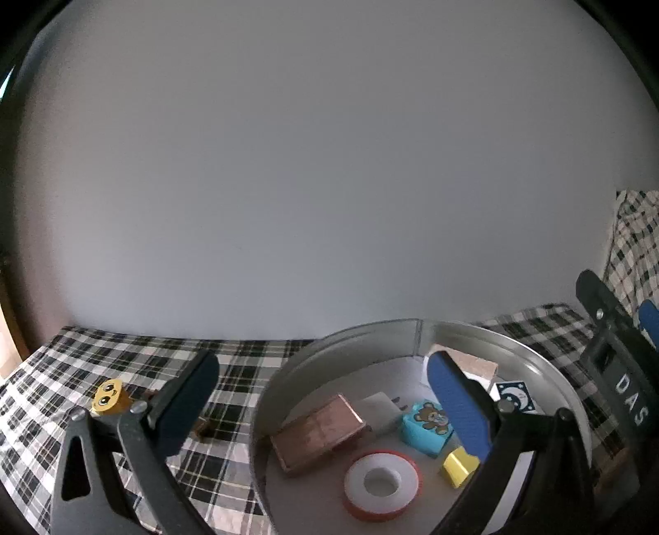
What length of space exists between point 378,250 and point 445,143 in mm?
174

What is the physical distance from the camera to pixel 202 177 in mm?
285

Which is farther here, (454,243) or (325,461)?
(454,243)

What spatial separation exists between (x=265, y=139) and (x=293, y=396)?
0.952 ft

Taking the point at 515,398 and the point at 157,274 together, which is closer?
the point at 515,398

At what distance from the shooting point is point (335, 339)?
0.244 m

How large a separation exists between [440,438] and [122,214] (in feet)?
1.606

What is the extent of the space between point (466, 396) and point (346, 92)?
32.4 cm

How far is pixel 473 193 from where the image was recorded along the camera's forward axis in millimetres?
289

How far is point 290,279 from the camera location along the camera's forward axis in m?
0.332

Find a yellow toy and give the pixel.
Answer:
(108, 397)

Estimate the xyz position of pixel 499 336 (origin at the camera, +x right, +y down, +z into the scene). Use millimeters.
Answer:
(183, 56, 209)

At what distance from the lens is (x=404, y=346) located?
0.271 m

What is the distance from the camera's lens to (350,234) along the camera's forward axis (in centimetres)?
31.2

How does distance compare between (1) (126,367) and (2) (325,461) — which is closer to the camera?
(2) (325,461)

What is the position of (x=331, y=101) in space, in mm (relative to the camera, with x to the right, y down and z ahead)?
(11, -221, 250)

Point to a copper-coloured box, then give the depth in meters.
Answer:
[318, 436], 0.163 meters

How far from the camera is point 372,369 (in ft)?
0.878

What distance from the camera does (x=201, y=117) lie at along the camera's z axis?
0.835 feet
